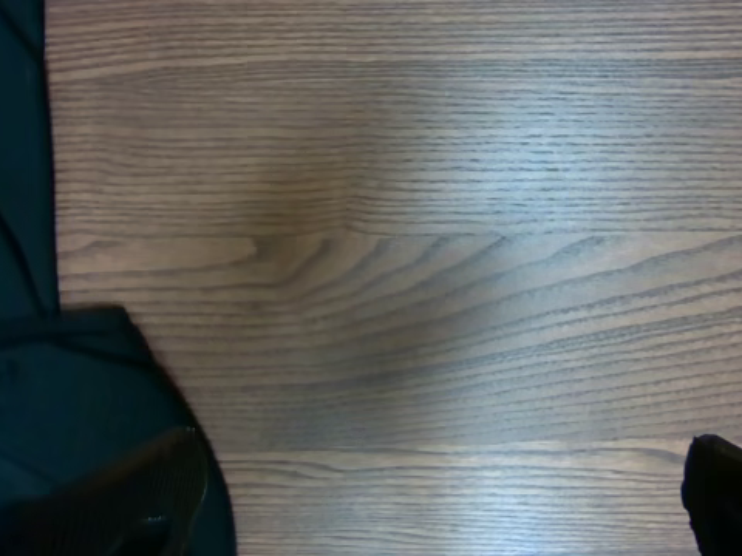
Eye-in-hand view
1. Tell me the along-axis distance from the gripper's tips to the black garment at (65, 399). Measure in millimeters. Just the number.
138
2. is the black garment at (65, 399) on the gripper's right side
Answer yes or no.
No
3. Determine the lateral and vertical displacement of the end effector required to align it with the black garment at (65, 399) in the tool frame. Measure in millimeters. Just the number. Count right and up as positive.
(-203, -102)
